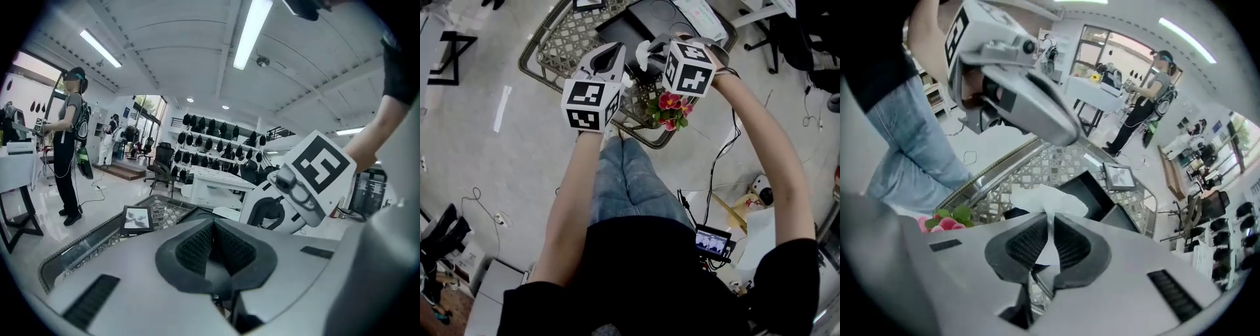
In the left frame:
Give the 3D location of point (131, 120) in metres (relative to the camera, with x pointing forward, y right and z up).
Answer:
(3.519, -3.680, 2.236)

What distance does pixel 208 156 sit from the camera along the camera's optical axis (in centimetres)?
215.2

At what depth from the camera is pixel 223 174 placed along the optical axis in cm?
117.6

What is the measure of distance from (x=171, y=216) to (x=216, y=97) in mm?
2969

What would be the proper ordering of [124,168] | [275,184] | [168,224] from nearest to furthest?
[275,184] < [168,224] < [124,168]

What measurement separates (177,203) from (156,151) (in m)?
2.477

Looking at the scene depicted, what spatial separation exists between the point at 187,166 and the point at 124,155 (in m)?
3.578

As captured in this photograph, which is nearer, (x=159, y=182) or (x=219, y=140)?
(x=219, y=140)

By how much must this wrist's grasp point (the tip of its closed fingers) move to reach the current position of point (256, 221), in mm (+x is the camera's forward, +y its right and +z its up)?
(45, 70, -39)

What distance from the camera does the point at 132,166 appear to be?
2.617 m

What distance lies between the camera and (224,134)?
2.215m

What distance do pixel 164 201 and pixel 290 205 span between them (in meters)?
0.555

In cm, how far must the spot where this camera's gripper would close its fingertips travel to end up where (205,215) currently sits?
26.6

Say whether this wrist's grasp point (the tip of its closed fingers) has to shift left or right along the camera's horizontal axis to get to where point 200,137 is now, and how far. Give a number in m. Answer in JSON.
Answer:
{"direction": "left", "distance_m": 0.248}

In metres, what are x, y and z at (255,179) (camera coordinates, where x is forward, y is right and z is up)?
(1.643, 0.765, -0.177)

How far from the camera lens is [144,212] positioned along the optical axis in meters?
0.339

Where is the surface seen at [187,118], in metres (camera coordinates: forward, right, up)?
(1.996, -0.531, 1.129)

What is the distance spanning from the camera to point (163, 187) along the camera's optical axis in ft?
7.446

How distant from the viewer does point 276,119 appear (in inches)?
102.90

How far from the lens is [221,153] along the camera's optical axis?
2.262m

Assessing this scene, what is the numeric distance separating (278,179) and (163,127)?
5936 mm

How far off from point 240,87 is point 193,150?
6.503 feet

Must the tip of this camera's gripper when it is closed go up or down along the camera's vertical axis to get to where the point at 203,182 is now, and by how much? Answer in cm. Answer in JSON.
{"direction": "down", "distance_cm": 5.1}

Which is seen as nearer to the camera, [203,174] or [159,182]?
[203,174]

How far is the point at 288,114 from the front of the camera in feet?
7.750

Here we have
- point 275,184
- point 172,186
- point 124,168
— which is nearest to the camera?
point 275,184
